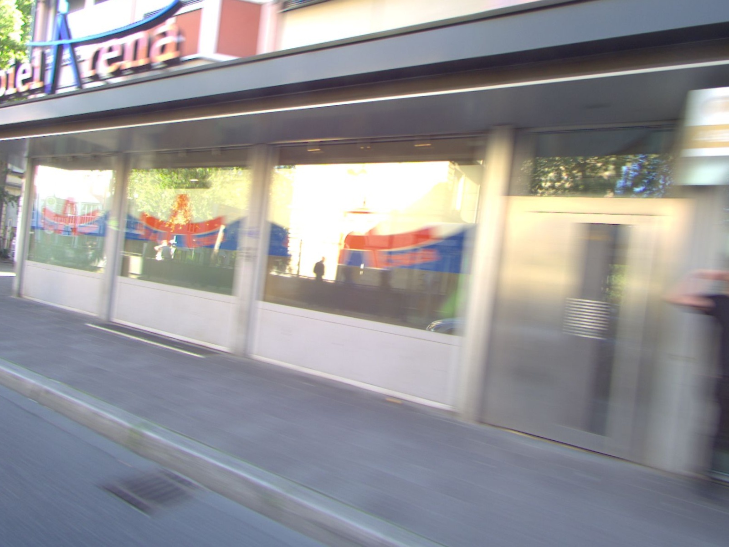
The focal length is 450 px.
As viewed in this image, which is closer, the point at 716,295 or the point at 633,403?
the point at 716,295

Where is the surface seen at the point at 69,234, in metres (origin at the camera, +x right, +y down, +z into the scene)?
(-5.92, -0.74, 8.71)

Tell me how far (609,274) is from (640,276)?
325 mm

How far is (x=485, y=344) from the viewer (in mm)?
4701

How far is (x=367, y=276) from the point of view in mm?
5573

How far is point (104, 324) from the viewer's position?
25.1 ft

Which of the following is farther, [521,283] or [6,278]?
[6,278]

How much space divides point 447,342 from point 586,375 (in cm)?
136

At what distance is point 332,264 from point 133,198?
449cm

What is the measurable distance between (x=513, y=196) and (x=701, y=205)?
1536 mm

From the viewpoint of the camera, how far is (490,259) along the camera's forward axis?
15.3 ft

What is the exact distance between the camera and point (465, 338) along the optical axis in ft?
16.1

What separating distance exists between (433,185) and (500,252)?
1073 mm

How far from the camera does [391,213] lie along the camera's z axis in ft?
17.7

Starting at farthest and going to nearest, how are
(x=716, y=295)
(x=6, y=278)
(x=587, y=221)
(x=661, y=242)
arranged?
(x=6, y=278), (x=587, y=221), (x=661, y=242), (x=716, y=295)

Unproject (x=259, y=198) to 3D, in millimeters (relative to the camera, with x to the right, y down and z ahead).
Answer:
(-1488, -1021, 6307)

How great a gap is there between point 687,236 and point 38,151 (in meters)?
10.6

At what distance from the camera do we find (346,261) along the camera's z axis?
5.68 m

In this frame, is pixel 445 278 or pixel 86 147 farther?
pixel 86 147

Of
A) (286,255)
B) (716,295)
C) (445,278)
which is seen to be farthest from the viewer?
(286,255)

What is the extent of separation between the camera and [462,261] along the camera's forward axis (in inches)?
196

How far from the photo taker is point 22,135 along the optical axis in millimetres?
7780

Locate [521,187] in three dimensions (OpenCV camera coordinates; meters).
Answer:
(1.59, -0.84, 4.70)
